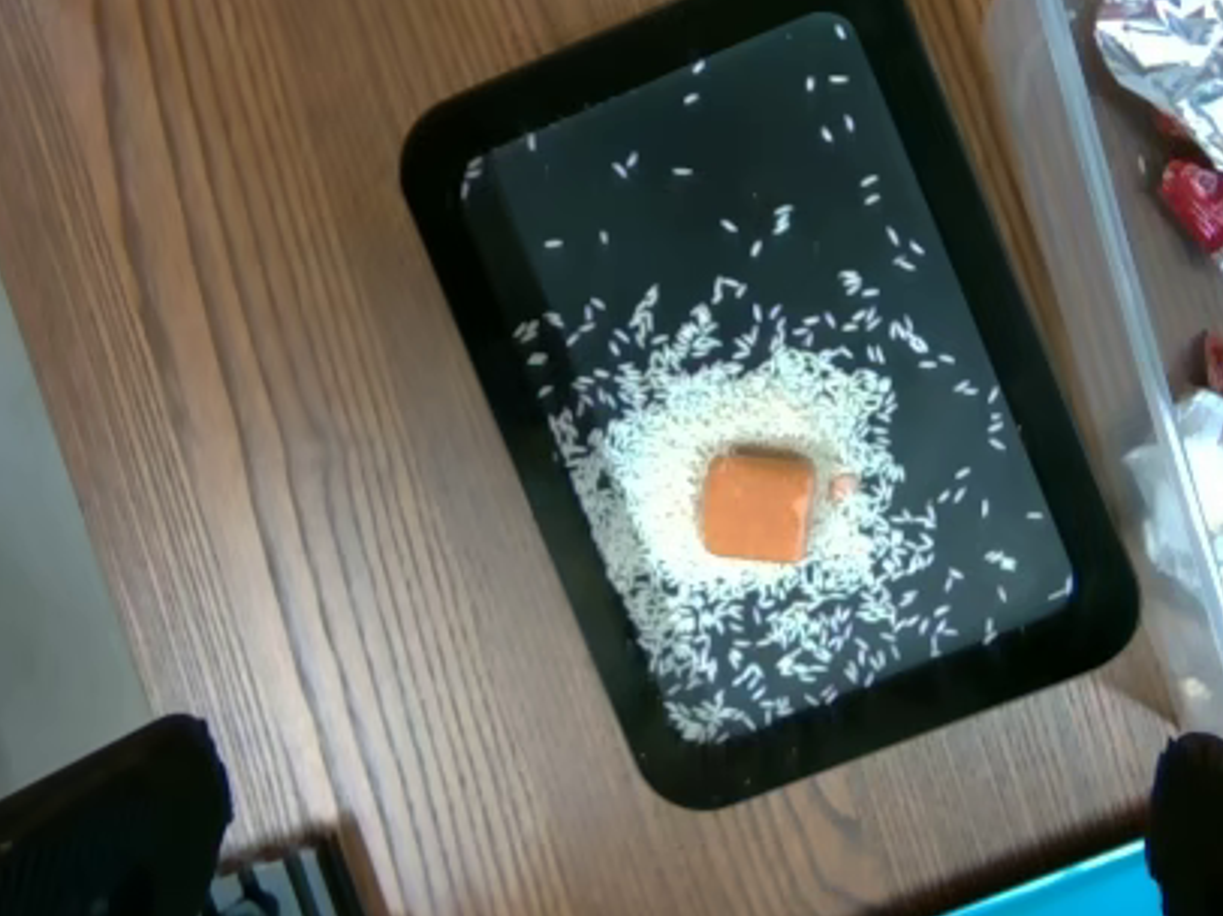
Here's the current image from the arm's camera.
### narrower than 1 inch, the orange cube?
No

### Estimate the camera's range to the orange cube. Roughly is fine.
14 inches

